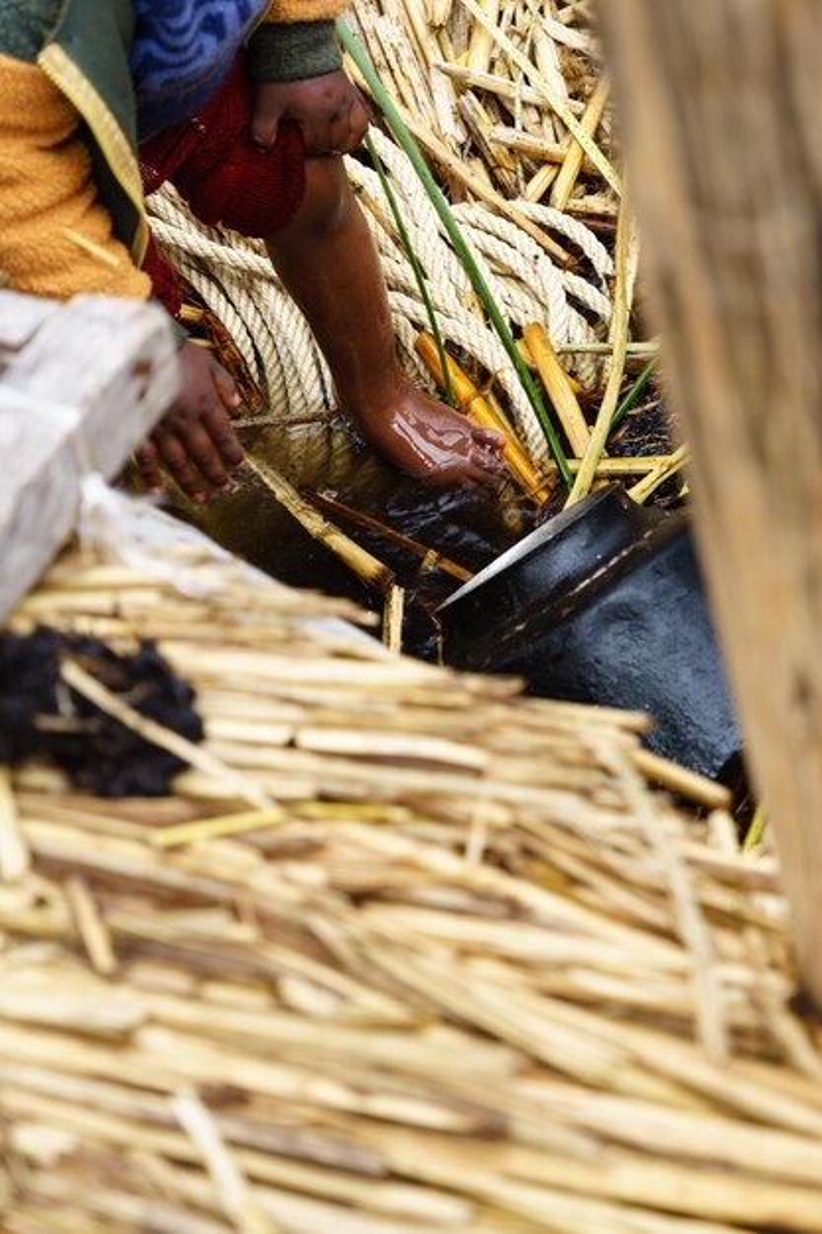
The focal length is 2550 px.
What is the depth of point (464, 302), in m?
2.907
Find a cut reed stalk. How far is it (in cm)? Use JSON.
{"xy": [483, 418], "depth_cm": 284.2}
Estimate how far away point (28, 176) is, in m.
2.170
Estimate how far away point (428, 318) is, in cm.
283.6
